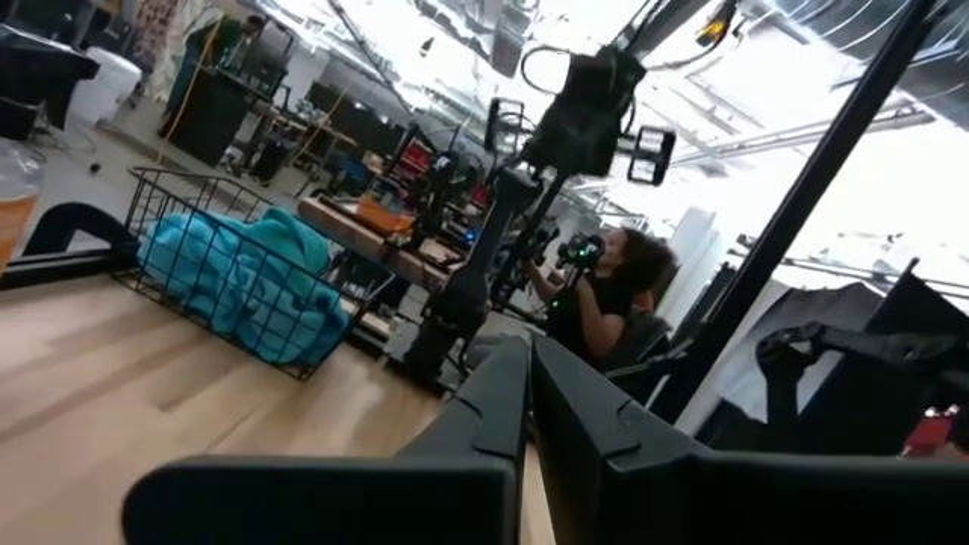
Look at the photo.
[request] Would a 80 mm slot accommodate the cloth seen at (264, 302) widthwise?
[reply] nope
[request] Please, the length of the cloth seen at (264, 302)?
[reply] 226 mm
